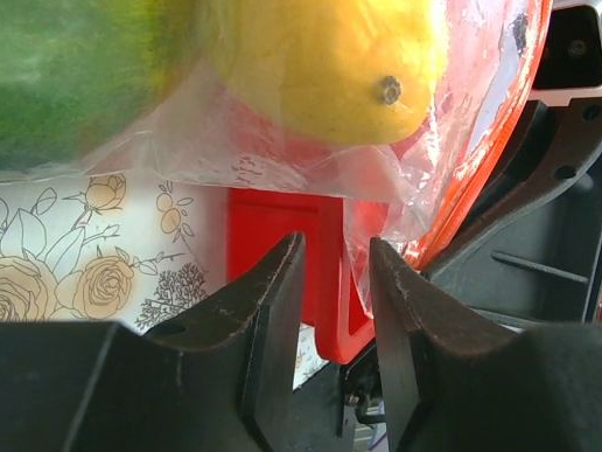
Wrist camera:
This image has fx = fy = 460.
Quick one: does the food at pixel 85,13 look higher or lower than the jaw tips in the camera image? higher
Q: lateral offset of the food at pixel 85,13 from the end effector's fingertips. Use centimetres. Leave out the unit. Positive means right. -5.2
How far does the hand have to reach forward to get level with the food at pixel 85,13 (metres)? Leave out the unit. 0.007
